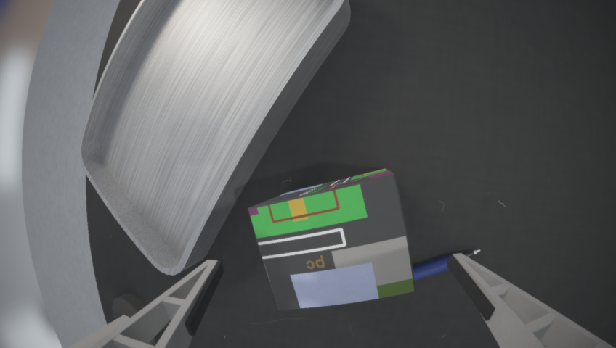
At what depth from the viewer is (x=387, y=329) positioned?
17.1 centimetres

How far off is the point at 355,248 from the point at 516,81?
0.576ft

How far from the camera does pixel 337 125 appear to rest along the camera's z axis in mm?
173

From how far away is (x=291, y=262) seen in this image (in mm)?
116

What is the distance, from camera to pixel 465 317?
15.5 cm

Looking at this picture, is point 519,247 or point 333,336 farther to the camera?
point 333,336

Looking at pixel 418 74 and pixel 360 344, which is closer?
pixel 418 74

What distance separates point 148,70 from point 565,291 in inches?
18.55

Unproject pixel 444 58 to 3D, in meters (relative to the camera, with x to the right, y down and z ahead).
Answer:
(0.100, -0.084, 0.151)

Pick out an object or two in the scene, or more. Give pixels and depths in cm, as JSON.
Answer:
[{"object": "box", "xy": [335, 242], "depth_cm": 11.0}, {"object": "tray", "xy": [197, 112], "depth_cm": 19.7}]

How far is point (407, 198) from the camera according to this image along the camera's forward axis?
164 mm

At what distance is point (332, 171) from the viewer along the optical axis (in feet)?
0.576

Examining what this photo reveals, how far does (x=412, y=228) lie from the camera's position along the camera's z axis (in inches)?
6.46

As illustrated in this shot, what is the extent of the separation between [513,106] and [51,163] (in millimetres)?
2980

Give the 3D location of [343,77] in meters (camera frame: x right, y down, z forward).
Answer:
(0.026, -0.069, 0.170)

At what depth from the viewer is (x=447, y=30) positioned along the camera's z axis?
0.486ft

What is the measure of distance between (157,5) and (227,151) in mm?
194
